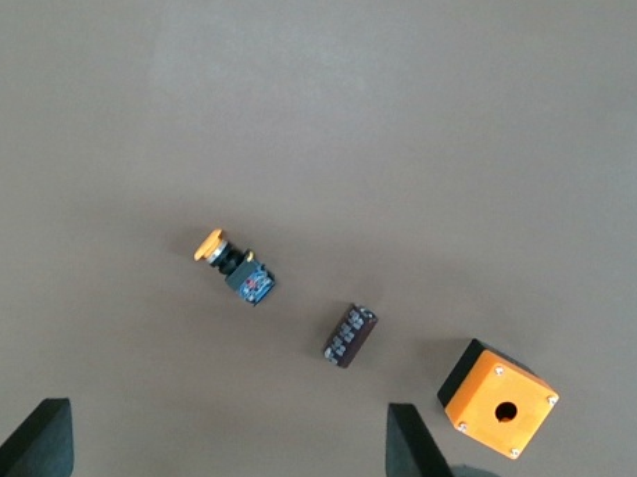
From the hand's current position, the block near <496, 400> is to the right.
